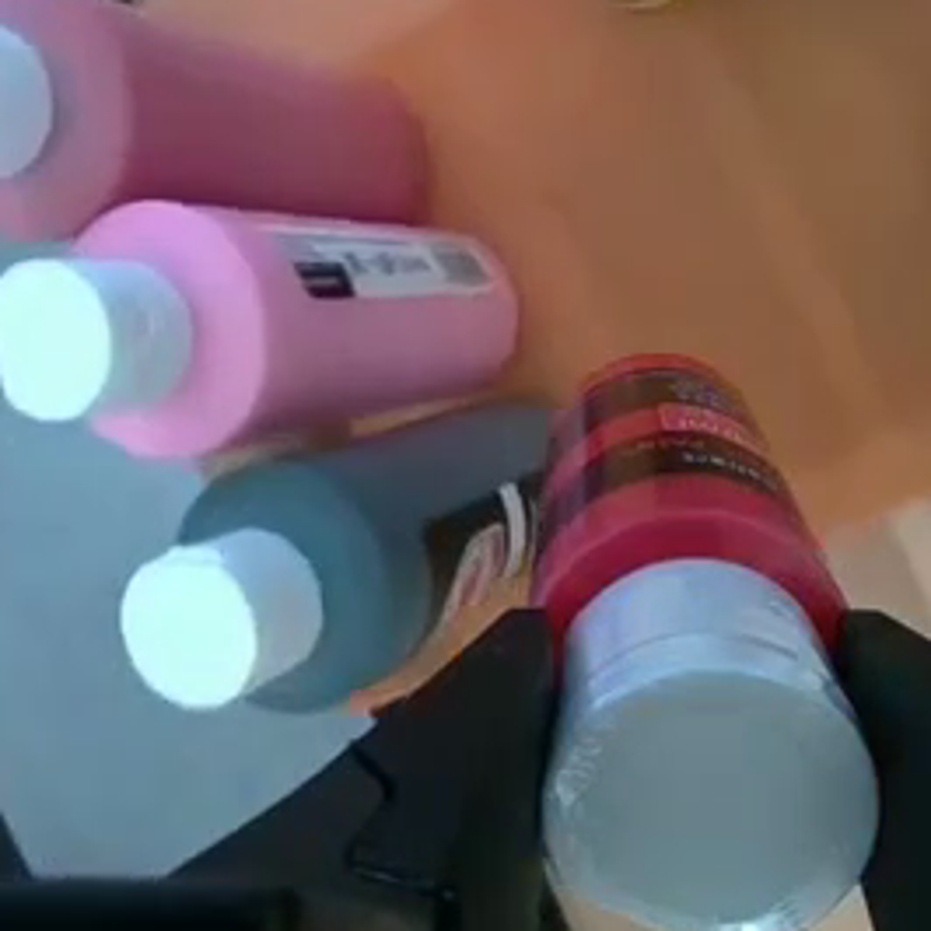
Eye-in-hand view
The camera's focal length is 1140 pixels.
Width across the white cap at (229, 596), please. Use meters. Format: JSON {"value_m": 0.034}
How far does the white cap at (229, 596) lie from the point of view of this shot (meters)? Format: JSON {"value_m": 0.189}
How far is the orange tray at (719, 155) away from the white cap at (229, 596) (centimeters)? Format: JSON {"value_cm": 18.8}
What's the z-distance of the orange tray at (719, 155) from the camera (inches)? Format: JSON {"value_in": 12.2}
